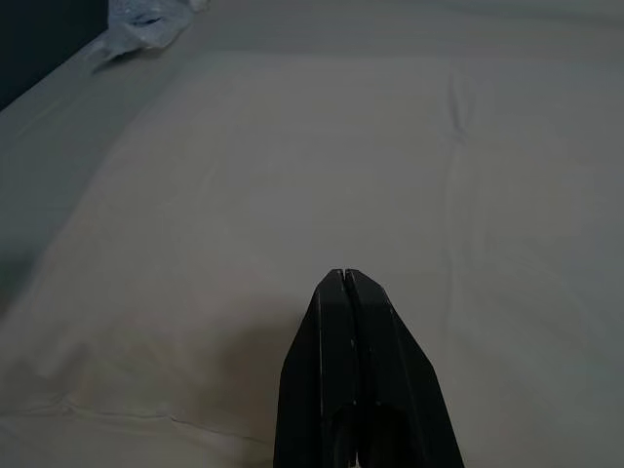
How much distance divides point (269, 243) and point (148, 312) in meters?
0.086

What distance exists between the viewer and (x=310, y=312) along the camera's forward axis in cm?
8.9

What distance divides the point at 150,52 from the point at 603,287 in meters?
0.804

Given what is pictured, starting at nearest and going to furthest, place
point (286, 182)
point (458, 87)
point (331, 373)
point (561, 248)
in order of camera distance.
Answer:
point (331, 373)
point (561, 248)
point (286, 182)
point (458, 87)

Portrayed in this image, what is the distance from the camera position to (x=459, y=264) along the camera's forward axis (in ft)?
0.763

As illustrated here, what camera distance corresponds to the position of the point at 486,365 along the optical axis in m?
0.211

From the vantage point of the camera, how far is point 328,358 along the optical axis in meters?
0.072

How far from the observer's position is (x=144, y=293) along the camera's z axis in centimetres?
24.9

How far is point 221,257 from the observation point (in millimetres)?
247

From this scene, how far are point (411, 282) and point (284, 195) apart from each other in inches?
3.93

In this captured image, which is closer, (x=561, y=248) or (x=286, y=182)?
(x=561, y=248)

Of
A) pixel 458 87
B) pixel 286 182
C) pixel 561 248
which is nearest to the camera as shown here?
pixel 561 248

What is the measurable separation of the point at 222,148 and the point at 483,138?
19.0 centimetres

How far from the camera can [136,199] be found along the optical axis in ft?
0.939

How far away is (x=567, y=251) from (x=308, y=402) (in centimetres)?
22.4

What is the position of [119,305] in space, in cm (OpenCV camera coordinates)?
(-12.1, 4.7, 24.9)

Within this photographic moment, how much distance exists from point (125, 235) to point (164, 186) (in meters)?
0.044

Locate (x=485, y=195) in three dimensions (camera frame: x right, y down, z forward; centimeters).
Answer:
(11.1, -2.2, 25.6)

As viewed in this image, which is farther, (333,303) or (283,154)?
(283,154)

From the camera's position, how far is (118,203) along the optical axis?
28.9 centimetres

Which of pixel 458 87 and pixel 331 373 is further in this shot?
pixel 458 87

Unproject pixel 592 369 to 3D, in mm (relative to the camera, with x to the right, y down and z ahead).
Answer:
(144, 71, 205)

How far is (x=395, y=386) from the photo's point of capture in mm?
67
